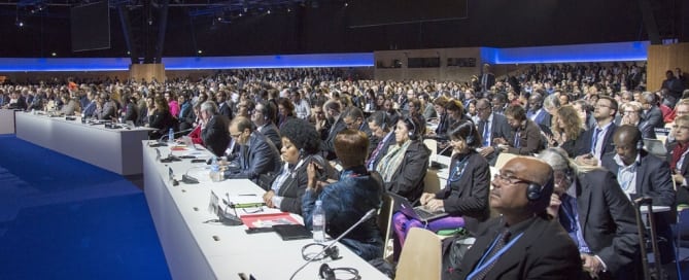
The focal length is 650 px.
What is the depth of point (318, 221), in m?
3.234
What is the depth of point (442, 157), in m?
5.801
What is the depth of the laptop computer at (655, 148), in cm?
518.4
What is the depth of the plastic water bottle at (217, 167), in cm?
519.9
